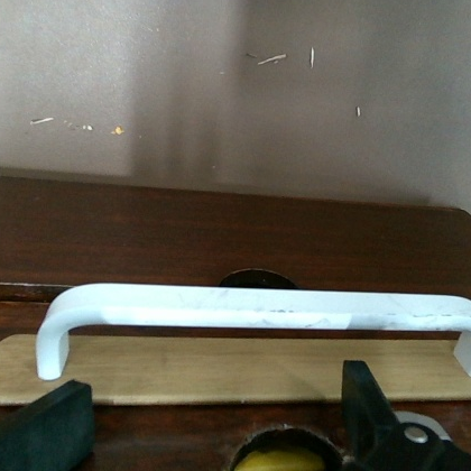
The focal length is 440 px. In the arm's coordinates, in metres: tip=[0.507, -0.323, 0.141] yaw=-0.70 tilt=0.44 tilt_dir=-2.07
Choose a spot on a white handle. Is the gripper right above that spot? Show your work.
White handle: at (93, 303)
Going straight down, the gripper lands at: (204, 191)
Offset right in the image ≈ -0.036 m
Offset up in the image ≈ 0.043 m (measured parallel to the ground, though from here the point appears below the landing spot)
Image right, in the arm's axes = (cos(yaw), sin(yaw)) = (cos(-0.70), sin(-0.70)) = (0.765, -0.644)
Image up, in the arm's axes = (-sin(yaw), cos(yaw)) = (0.644, 0.765)
Move = offset right × image right + offset up × image up = -0.036 × (0.765, -0.644) + 0.043 × (0.644, 0.765) = (0.000, 0.056) m
Target = tip + move = (0.507, -0.323) + (0.000, 0.056) = (0.507, -0.267) m
Distance to move = √(0.000² + 0.056²) = 0.056 m
Lined up (within 0.02 m)? 0.056 ≥ 0.02, so no
